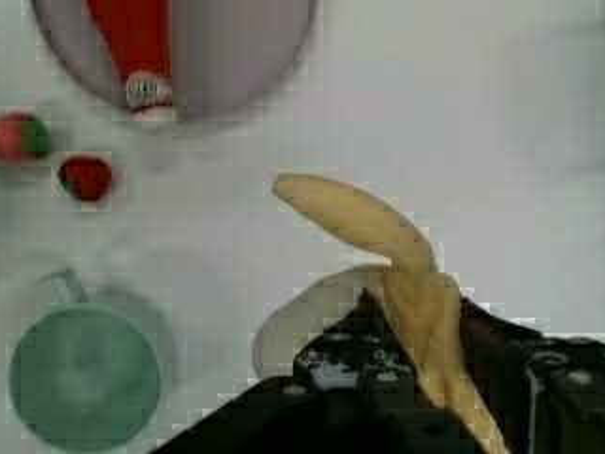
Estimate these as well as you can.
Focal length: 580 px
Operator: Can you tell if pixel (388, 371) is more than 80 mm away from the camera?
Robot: Yep.
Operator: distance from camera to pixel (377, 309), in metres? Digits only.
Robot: 0.154
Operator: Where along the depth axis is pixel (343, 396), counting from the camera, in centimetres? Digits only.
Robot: 11.5
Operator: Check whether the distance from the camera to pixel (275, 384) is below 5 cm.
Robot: Nope.
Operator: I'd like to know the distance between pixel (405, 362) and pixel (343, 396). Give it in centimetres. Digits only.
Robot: 1.7
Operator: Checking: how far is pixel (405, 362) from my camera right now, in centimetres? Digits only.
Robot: 12.3
